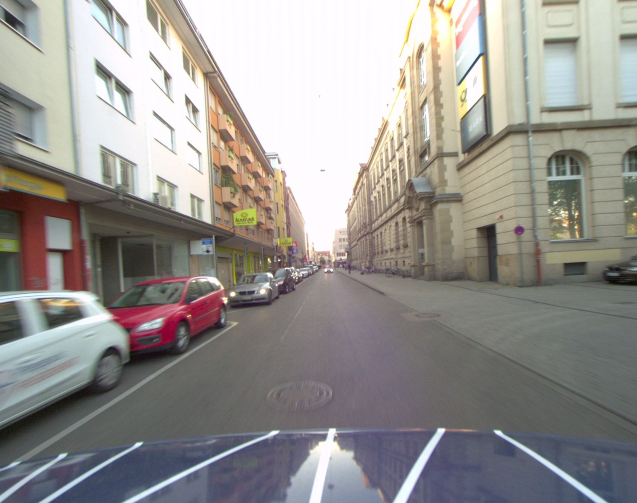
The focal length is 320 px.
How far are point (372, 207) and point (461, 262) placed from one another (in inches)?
1328

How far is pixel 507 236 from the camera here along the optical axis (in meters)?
14.8

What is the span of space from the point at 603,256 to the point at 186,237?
67.7 ft

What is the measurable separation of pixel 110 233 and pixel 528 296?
1628cm

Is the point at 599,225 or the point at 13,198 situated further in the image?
the point at 599,225

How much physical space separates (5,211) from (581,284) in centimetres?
2029

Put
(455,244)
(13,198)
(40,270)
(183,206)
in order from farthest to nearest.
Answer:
(455,244) > (183,206) > (40,270) > (13,198)

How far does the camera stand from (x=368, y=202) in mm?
53762

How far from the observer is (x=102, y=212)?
465 inches

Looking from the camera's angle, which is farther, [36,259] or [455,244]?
[455,244]

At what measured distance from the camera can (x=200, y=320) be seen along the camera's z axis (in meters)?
7.27

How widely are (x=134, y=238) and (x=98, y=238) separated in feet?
4.31

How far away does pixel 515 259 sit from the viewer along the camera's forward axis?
14095 mm

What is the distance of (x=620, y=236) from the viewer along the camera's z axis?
1385cm

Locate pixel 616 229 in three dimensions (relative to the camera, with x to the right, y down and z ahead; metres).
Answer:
(13.43, -0.96, 13.88)

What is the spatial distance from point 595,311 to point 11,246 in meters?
15.2

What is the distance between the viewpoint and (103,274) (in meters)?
14.7

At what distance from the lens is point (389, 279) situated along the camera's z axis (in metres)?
26.8

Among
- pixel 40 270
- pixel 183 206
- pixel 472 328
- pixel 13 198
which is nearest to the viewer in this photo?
pixel 472 328

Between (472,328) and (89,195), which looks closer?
(472,328)

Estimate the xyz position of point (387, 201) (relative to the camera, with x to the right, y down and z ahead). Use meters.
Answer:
(8.77, -6.10, 39.95)

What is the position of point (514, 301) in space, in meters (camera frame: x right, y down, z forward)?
(7.02, 1.78, 11.06)

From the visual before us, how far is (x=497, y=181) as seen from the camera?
50.9 ft
